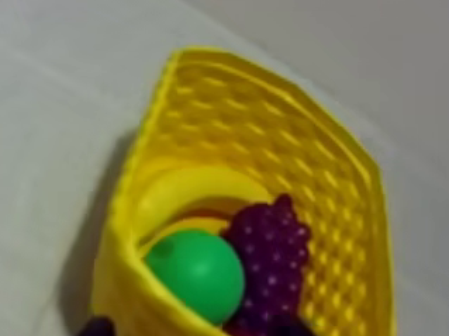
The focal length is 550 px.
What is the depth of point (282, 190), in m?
0.429
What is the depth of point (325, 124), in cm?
38.9
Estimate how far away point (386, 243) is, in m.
0.341
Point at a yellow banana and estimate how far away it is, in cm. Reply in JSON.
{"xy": [199, 190], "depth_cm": 37.9}
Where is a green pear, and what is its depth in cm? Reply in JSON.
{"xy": [196, 274], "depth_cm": 30.8}
